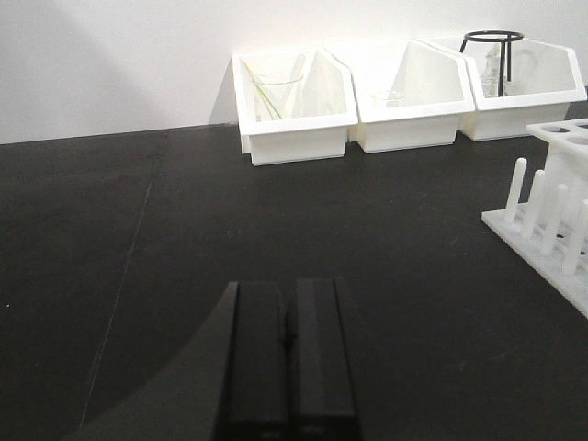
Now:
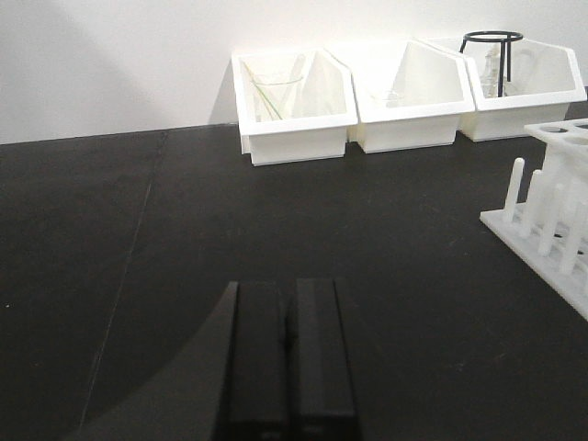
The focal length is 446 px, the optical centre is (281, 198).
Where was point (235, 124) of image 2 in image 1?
[235, 124]
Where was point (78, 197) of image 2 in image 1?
[78, 197]
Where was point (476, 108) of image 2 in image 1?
[476, 108]
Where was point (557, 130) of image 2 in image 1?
[558, 130]
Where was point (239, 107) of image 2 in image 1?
[239, 107]
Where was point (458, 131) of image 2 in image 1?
[459, 131]
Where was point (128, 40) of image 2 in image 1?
[128, 40]
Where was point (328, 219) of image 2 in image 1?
[328, 219]
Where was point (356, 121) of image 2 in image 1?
[356, 121]
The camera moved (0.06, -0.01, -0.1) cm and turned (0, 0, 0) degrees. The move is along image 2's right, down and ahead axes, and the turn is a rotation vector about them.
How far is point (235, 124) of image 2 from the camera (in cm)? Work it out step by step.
Match in image 1: (235, 124)
Lens distortion: small
With the camera's turn undone = (235, 124) rotated by (0, 0, 0) degrees = (235, 124)
Parallax in x = 235 - 235 = 0 px, too small to triangulate
Depth ≈ 78.4 cm
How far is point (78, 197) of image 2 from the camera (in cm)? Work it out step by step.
Match in image 1: (78, 197)
Lens distortion: small
With the camera's turn undone = (78, 197) rotated by (0, 0, 0) degrees = (78, 197)
Parallax in x = 78 - 78 = 0 px, too small to triangulate
Depth ≈ 56.6 cm
